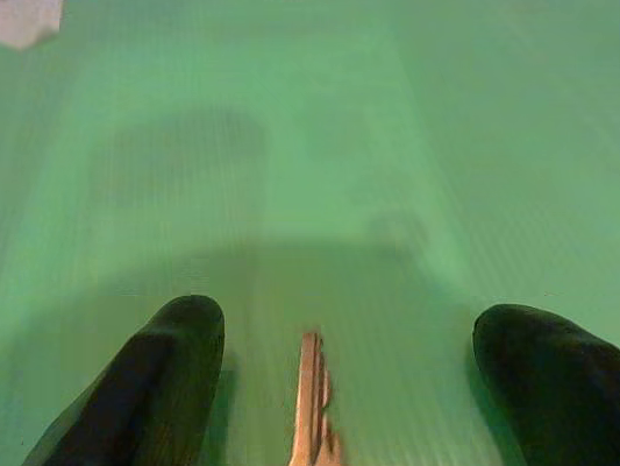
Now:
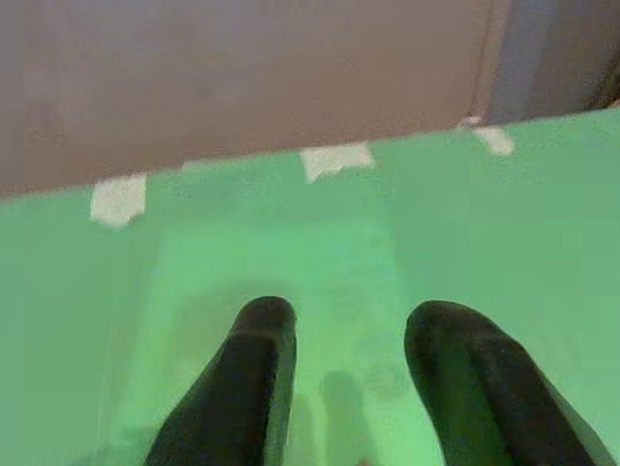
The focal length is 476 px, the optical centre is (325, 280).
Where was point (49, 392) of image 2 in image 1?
out of view
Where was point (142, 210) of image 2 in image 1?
[55, 27]
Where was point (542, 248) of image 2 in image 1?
out of view
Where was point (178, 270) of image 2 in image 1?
[99, 102]
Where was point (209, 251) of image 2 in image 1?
[144, 75]
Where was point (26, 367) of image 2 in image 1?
out of view
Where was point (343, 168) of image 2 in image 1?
out of view
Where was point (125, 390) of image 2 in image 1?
[12, 258]
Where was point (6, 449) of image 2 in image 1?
out of view
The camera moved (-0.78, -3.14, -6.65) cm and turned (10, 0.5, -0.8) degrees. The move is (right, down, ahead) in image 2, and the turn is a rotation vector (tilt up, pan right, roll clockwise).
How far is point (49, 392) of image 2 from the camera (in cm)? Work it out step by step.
Same point in image 1: out of view, so can't triangulate
Estimated depth ≈ 20.6 cm
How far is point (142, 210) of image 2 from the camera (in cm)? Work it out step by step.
Same point in image 1: (55, 27)
Lens distortion: small
Without the rotation = (55, 27) rotated by (-10, -0.5, 0.8) degrees = (72, 121)
Parallax in y = 121 - 210 = -89 px
Pixels from centre = 121 - 280 = -159 px
Depth = (focal length * move down - pixels from centre * move ahead) / parallax = (476 * (-3.14) - (-159) * (-6.65)) / (-89) = (-1494.64 - 1057.35) / (-89) = -2551.99 / (-89) = 28.7 cm
